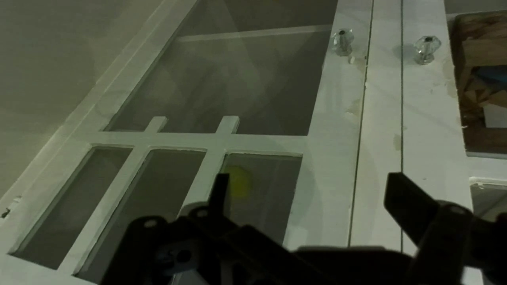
The camera sees the wall-side knob at 428,44 at a depth of 375mm.
The wall-side knob at 428,44 is roughly 26mm across.
